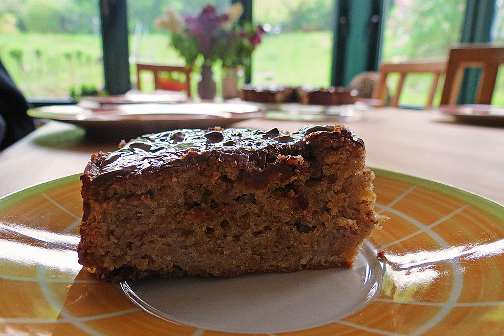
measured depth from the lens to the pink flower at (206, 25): 1.468 m
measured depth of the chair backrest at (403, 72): 1.804 m
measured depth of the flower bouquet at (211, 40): 1.509 m
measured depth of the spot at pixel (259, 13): 2.313 m
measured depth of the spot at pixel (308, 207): 0.676 m
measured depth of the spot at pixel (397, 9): 2.323 m
